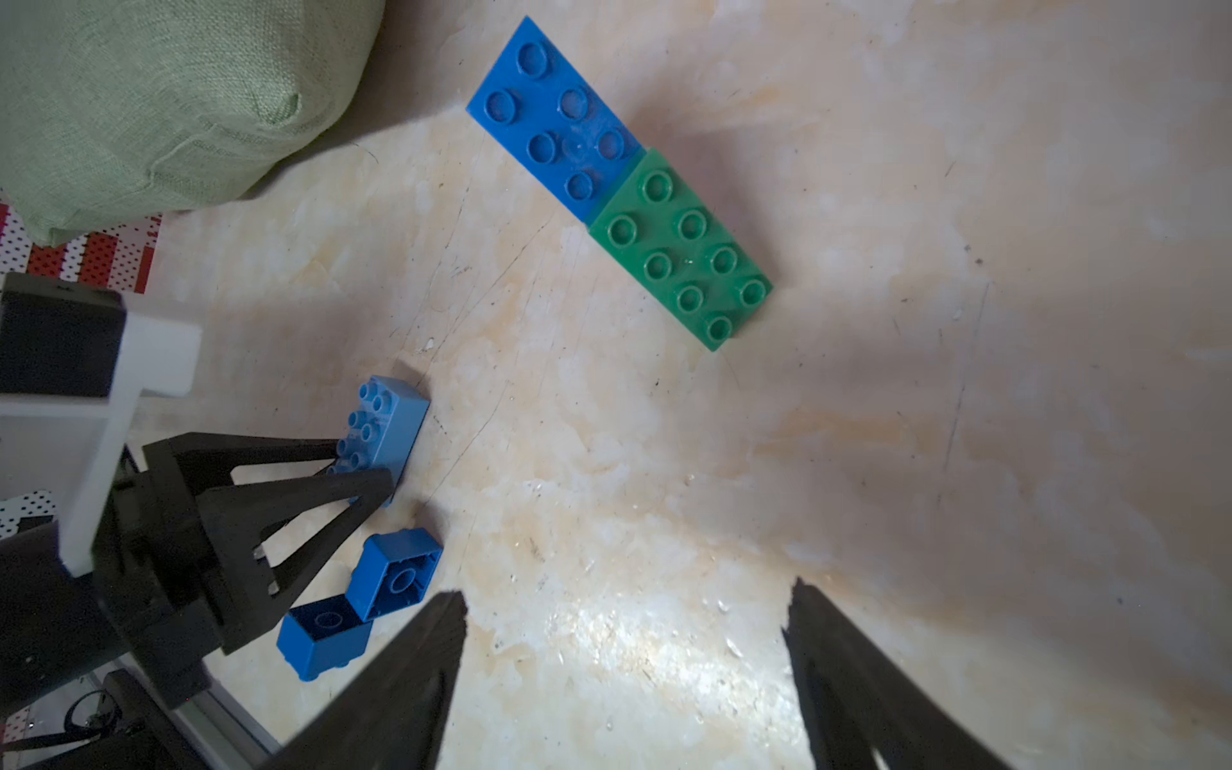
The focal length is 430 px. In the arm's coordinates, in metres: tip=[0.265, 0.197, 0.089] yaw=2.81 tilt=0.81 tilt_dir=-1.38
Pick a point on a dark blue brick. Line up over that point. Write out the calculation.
Dark blue brick: at (559, 125)
Spot straight below the gripper: (721, 565)
Offset right in the picture ≈ -0.029 m
Offset up in the picture ≈ 0.136 m
Picture right, in the arm's axes = (cos(yaw), sin(yaw)) = (cos(2.81), sin(2.81)) = (-0.946, 0.326)
Picture up, in the arm's axes = (-sin(yaw), cos(yaw)) = (-0.326, -0.946)
Move = offset right × picture right + offset up × picture up = -0.029 × (-0.946, 0.326) + 0.136 × (-0.326, -0.946) = (-0.017, -0.138) m
Goal = tip + move = (0.265, 0.197) + (-0.017, -0.138) = (0.248, 0.059) m
Distance to move = √((-0.017)² + (-0.138)²) = 0.139 m
Lined up before the move (within 0.02 m)? 0.139 ≥ 0.02, so no
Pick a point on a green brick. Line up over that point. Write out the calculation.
Green brick: at (687, 253)
Spot straight below the gripper: (721, 565)
Offset right in the picture ≈ 0.003 m
Offset up in the picture ≈ 0.101 m
Picture right, in the arm's axes = (cos(yaw), sin(yaw)) = (cos(2.81), sin(2.81)) = (-0.946, 0.326)
Picture up, in the arm's axes = (-sin(yaw), cos(yaw)) = (-0.326, -0.946)
Move = offset right × picture right + offset up × picture up = 0.003 × (-0.946, 0.326) + 0.101 × (-0.326, -0.946) = (-0.036, -0.095) m
Goal = tip + move = (0.265, 0.197) + (-0.036, -0.095) = (0.229, 0.102) m
Distance to move = √((-0.036)² + (-0.095)²) = 0.102 m
Lined up before the move (within 0.02 m)? 0.102 ≥ 0.02, so no
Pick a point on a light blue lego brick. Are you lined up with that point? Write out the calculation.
Light blue lego brick: at (386, 427)
Spot straight below the gripper: (721, 565)
Offset right in the picture ≈ -0.176 m
Offset up in the picture ≈ 0.055 m
Picture right, in the arm's axes = (cos(yaw), sin(yaw)) = (cos(2.81), sin(2.81)) = (-0.946, 0.326)
Picture up, in the arm's axes = (-sin(yaw), cos(yaw)) = (-0.326, -0.946)
Move = offset right × picture right + offset up × picture up = -0.176 × (-0.946, 0.326) + 0.055 × (-0.326, -0.946) = (0.149, -0.109) m
Goal = tip + move = (0.265, 0.197) + (0.149, -0.109) = (0.414, 0.088) m
Distance to move = √(0.149² + (-0.109)²) = 0.185 m
Lined up (within 0.02 m)? 0.185 ≥ 0.02, so no
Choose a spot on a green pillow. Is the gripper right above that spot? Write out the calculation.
Green pillow: at (165, 101)
Spot straight below the gripper: (721, 565)
Offset right in the picture ≈ -0.259 m
Offset up in the picture ≈ 0.209 m
Picture right, in the arm's axes = (cos(yaw), sin(yaw)) = (cos(2.81), sin(2.81)) = (-0.946, 0.326)
Picture up, in the arm's axes = (-sin(yaw), cos(yaw)) = (-0.326, -0.946)
Move = offset right × picture right + offset up × picture up = -0.259 × (-0.946, 0.326) + 0.209 × (-0.326, -0.946) = (0.177, -0.282) m
Goal = tip + move = (0.265, 0.197) + (0.177, -0.282) = (0.442, -0.085) m
Distance to move = √(0.177² + (-0.282)²) = 0.333 m
Lined up (within 0.02 m)? 0.333 ≥ 0.02, so no
